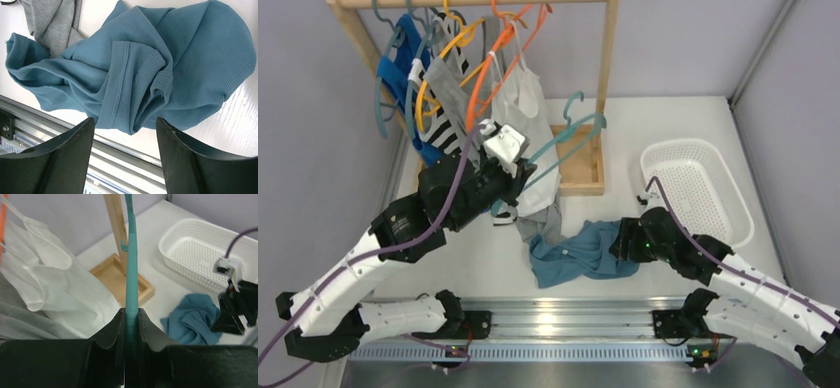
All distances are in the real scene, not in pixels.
spatial distance the spot at pixel <56, 324> to the spot at pixel <225, 320> - 369 millimeters
depth difference (the spot at pixel <96, 220> farther than the spot at pixel <225, 320>) - 354 millimeters
the spot at pixel <131, 359> depth from viewpoint - 103 millimeters
the spot at pixel <33, 301> z-depth - 267 millimeters
camera-to-spot at pixel <167, 234> distance - 627 millimeters
the spot at pixel <8, 313> distance from viewpoint - 245 millimeters
depth to the spot at pixel <56, 324> - 327 millimeters
